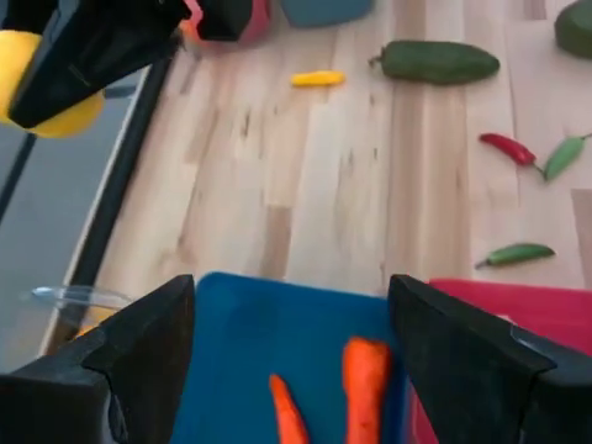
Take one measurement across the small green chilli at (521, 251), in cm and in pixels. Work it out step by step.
True span ≈ 5.6 cm
Edges: (484, 259), (549, 246)
Span in pixels = √((549 − 484)² + (259 − 246)²) = 66 px
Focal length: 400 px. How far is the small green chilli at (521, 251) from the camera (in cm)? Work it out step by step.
Distance = focal length × true span ÷ span in pixels = 400 × 5.6 ÷ 66 = 33.9 cm
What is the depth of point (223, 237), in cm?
45.2
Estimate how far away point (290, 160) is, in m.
0.472
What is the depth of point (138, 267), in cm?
46.6
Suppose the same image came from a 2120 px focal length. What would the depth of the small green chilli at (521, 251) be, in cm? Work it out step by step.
Distance = focal length × true span ÷ span in pixels = 2120 × 5.6 ÷ 66 = 179.9 cm
